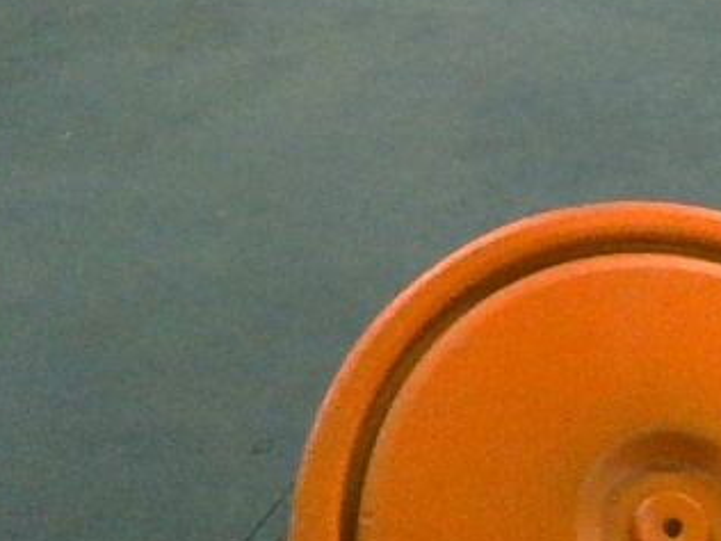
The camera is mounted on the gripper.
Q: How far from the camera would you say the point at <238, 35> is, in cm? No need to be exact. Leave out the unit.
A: 92
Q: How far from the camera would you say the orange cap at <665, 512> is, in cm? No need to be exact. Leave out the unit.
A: 6
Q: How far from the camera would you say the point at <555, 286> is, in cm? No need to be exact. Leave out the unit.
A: 6
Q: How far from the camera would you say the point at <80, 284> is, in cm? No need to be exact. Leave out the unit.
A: 54
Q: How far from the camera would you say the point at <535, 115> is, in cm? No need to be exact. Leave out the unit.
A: 74
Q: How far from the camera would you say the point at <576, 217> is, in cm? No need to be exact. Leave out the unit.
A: 7
